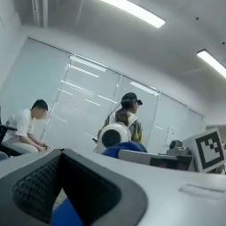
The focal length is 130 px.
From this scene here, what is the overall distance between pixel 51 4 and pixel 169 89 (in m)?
3.645

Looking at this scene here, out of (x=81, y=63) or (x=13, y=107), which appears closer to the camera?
(x=13, y=107)

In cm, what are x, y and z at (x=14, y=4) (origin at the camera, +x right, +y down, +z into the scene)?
(-164.6, -195.3, 144.2)

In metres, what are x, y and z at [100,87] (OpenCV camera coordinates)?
(-0.245, -0.532, 2.794)

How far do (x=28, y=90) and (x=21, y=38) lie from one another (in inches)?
47.45

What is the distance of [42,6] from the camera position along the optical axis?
5.531ft

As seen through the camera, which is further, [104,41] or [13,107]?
[104,41]

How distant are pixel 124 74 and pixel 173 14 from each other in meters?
1.756

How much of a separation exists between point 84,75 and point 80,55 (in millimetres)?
471

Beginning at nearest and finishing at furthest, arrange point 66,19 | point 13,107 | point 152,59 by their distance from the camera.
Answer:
point 13,107
point 66,19
point 152,59

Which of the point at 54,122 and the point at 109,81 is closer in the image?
the point at 54,122

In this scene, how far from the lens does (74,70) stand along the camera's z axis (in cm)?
256.1

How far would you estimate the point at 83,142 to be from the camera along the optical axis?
261.5 cm

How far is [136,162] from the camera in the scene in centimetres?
24.6

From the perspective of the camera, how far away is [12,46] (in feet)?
6.421

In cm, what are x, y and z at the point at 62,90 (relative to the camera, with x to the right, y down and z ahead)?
(-96.3, -41.7, 244.5)

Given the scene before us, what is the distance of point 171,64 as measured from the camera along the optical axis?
12.370 feet

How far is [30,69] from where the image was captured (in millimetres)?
2164

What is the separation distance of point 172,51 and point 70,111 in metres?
3.293

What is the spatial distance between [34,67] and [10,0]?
138.5 cm

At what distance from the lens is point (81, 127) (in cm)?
260.7

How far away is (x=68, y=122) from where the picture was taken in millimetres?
2498

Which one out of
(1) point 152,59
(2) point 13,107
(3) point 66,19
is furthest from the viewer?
(1) point 152,59
